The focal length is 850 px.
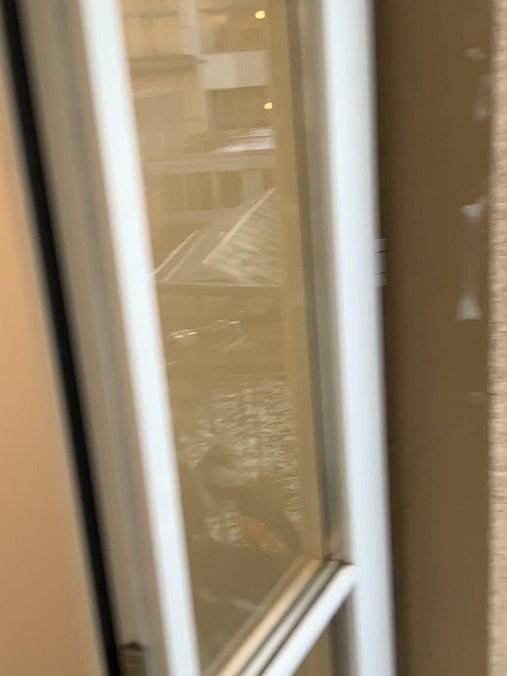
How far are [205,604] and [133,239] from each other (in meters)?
1.14

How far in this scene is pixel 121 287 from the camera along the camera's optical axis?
2.14 ft

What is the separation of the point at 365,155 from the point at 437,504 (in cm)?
52

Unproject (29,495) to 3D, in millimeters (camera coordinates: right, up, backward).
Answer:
(-488, -345, -1867)

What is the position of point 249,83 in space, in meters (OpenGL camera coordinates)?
(-0.01, 0.37, -1.24)

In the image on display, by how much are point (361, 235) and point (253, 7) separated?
16.2 inches

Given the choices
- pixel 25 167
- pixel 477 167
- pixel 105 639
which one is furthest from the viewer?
pixel 477 167

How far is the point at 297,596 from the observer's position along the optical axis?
1057mm

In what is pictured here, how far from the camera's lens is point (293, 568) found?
4.72 feet

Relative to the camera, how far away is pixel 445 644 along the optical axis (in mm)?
1303

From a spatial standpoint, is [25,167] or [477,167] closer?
[25,167]

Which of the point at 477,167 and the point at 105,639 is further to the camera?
the point at 477,167

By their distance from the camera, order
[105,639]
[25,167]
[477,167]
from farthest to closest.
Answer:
[477,167]
[105,639]
[25,167]

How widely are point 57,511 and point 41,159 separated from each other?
1.34 m

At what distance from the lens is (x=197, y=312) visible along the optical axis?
146 cm

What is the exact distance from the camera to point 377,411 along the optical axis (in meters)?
1.17

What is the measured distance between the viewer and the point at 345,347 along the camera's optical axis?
3.48ft

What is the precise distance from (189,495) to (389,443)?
20.5 inches

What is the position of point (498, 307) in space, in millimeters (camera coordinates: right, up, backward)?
(324, 40, -1119)

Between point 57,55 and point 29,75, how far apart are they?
0.02 metres

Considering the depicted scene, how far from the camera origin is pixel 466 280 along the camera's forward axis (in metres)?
1.11

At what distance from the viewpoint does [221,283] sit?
140 cm
